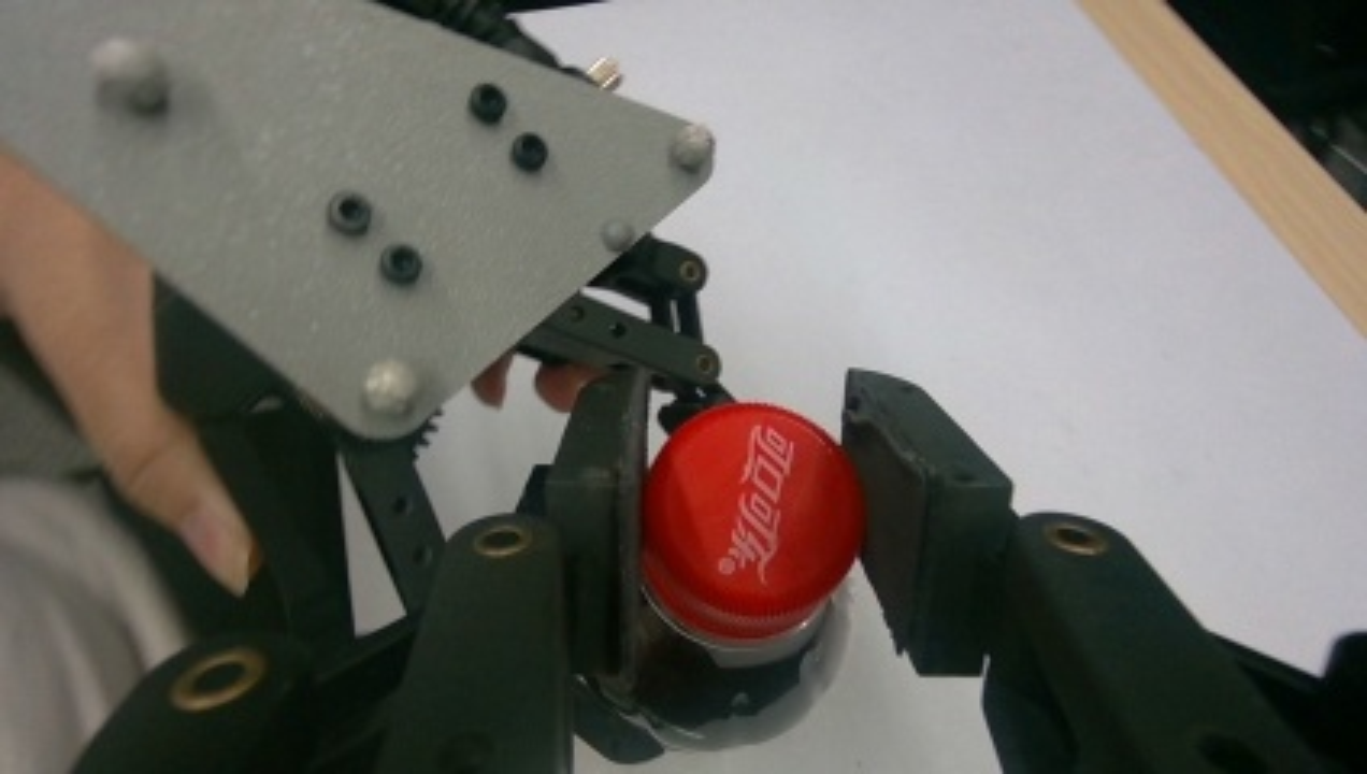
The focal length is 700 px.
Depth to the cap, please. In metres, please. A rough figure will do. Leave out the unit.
0.09
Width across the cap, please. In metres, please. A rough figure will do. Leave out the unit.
0.03
